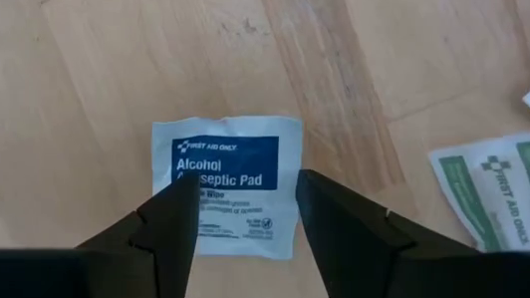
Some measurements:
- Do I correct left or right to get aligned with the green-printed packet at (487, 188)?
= right
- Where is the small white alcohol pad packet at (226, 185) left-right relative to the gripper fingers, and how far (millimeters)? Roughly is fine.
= left: 8
